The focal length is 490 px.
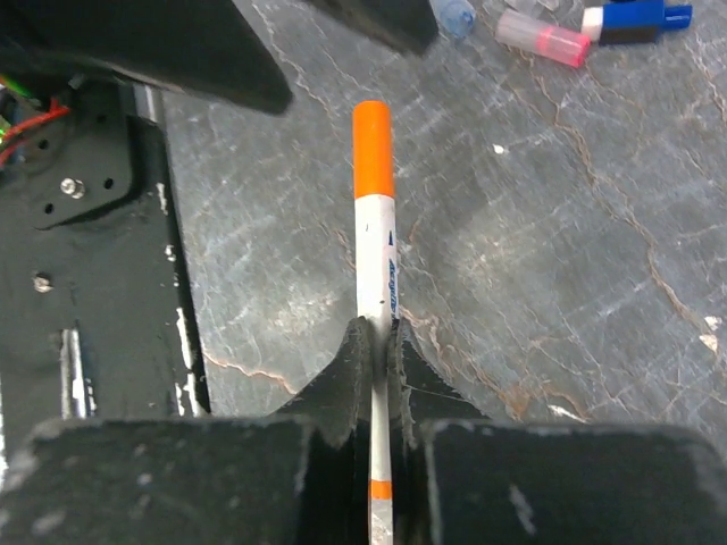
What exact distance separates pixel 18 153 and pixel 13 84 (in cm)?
4.2

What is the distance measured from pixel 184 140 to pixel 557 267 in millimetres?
199

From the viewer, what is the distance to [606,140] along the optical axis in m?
0.197

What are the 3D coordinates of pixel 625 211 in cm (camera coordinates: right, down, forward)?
(10.4, -2.4, 19.0)

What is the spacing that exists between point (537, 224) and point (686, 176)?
5.9cm

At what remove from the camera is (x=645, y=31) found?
0.191m

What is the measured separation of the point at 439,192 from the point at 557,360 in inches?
3.39

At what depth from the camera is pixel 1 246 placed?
0.943 feet

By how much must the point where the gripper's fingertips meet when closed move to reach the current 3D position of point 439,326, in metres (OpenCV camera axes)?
(0.026, 0.005, 0.055)

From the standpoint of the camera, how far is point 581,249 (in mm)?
192

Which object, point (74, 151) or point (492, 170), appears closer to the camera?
point (492, 170)

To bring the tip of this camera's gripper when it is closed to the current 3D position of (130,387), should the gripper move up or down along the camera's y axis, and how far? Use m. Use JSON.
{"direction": "down", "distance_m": 0.040}

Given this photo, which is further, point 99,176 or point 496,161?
point 99,176

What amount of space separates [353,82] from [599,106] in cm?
11.3

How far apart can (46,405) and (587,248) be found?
0.271 m

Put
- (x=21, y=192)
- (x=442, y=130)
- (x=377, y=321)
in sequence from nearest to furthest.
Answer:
(x=377, y=321) → (x=442, y=130) → (x=21, y=192)

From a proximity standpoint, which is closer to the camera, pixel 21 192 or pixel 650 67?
pixel 650 67

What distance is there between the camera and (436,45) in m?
0.229

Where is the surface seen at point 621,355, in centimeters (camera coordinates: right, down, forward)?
(9.8, 3.2, 18.1)

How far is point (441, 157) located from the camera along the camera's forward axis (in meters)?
0.218

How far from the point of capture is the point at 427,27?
0.132 metres

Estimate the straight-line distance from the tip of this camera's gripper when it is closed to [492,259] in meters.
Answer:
0.075

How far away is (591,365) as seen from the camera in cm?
18.4

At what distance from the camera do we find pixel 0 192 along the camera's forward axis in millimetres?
296

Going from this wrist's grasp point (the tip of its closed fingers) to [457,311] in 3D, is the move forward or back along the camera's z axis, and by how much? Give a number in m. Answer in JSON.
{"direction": "forward", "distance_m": 0.054}

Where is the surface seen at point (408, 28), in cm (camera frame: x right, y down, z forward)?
(1.2, -6.3, 12.7)

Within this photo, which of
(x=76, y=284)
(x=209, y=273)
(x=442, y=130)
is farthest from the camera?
(x=76, y=284)
